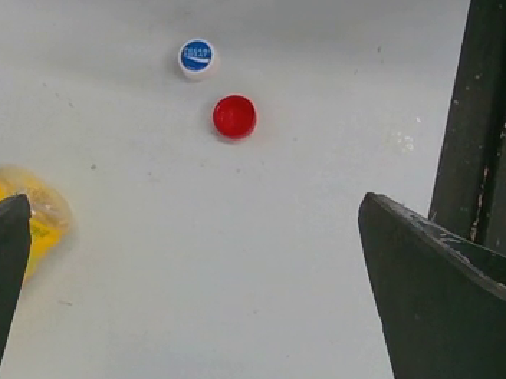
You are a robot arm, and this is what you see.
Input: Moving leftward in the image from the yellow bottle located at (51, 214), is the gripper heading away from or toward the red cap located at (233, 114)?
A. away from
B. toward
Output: A.
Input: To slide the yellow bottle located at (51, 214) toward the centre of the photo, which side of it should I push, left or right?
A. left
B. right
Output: A.
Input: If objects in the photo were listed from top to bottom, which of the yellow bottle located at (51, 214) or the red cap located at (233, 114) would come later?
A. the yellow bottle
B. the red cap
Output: A.
